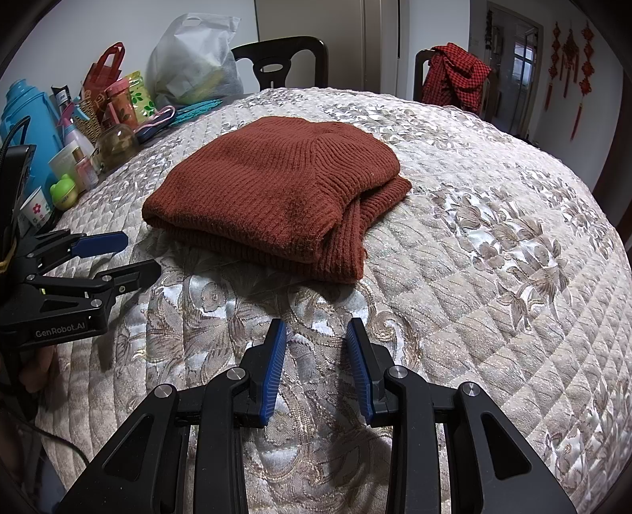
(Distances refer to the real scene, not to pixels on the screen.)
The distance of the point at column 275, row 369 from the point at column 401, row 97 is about 156.0 cm.
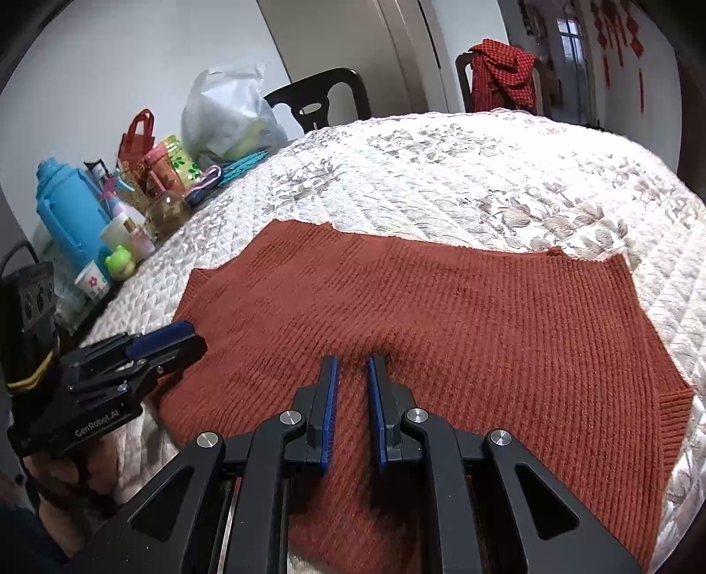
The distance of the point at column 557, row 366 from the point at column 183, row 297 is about 28.0 cm.
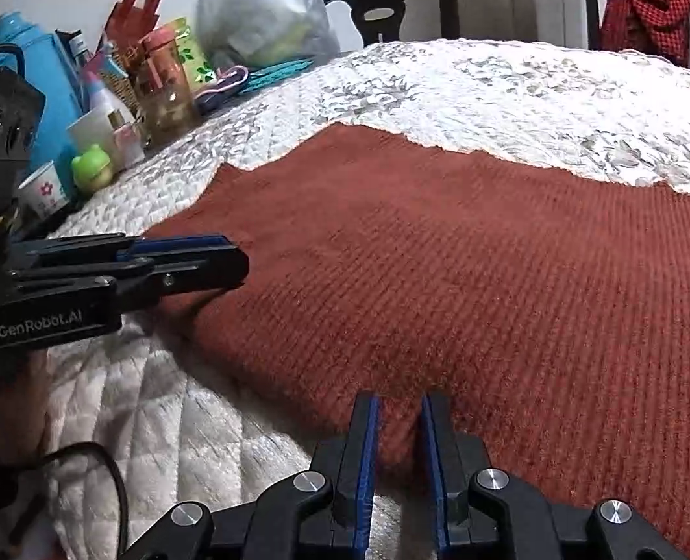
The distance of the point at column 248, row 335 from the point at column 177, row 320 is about 5.4 cm.
